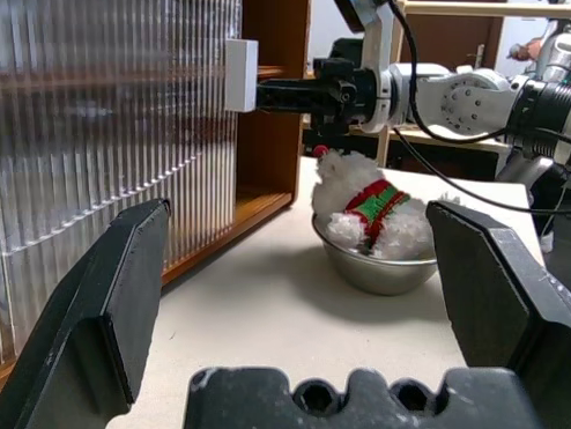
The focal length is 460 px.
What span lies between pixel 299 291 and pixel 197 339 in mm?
106

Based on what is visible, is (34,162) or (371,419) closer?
(371,419)

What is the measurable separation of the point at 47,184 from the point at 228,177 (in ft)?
0.604

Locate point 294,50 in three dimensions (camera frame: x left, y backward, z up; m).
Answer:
(-0.010, -0.499, 0.184)

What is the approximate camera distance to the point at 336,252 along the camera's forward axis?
1.353 ft

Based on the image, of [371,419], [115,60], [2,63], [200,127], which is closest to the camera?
[371,419]

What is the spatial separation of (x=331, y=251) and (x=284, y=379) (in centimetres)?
36.6

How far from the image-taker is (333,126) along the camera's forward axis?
435mm

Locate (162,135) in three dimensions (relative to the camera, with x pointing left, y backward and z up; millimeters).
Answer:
(90, -326, 58)

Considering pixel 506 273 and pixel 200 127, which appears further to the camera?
pixel 200 127

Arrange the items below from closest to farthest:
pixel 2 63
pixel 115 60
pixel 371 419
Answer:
pixel 371 419
pixel 2 63
pixel 115 60

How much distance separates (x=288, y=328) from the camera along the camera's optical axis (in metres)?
0.357

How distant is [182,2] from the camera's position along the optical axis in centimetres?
31.8

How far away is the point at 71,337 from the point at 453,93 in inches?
15.98

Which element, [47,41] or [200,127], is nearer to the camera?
[47,41]

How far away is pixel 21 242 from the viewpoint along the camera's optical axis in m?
0.239

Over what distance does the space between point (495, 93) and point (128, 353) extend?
39.1 cm

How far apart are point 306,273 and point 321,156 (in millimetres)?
126

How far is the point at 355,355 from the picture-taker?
1.091 ft

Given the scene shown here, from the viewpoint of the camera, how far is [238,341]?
0.340 meters

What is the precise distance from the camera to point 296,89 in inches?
16.53

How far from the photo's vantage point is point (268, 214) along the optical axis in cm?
52.0

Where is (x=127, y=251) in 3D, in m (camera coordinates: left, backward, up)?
(0.028, -0.079, -0.006)
